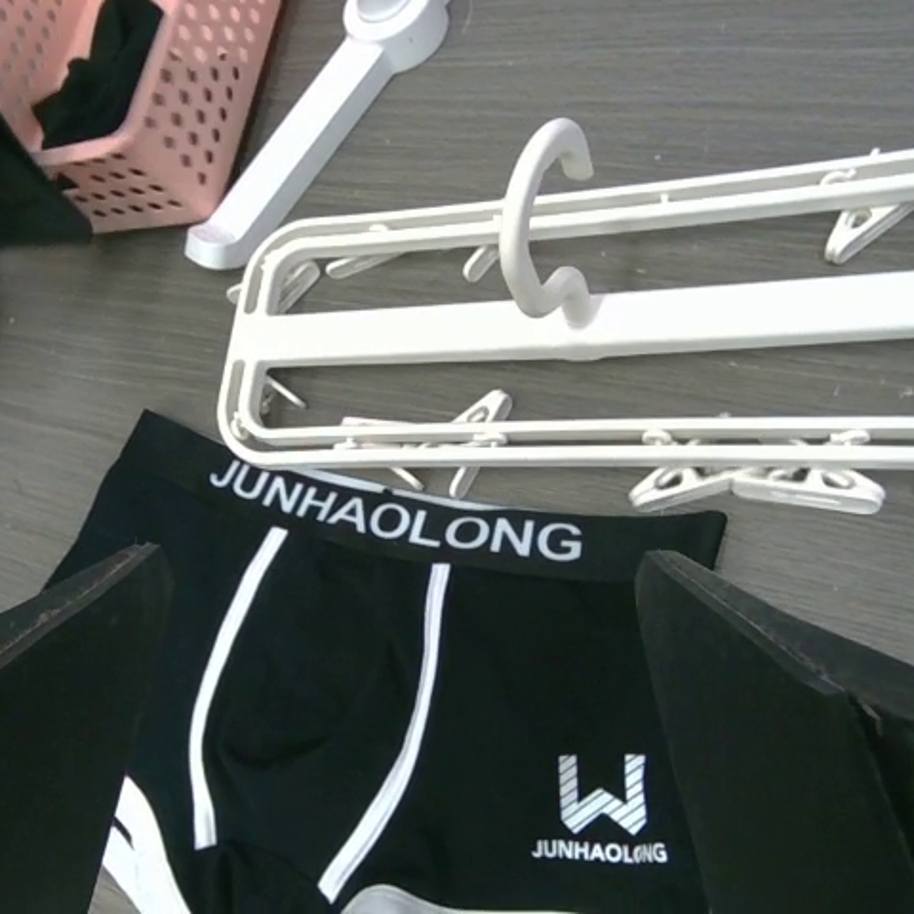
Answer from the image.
Approach-axis distance from fingertips to the underwear at (402, 756), please.
47 mm.
how much further does the gripper need to advance to be level with the pink perforated basket at (151, 172)
Something like 309 mm.
The pink perforated basket at (151, 172) is on the left or the right of the end effector?
Left, no doubt.
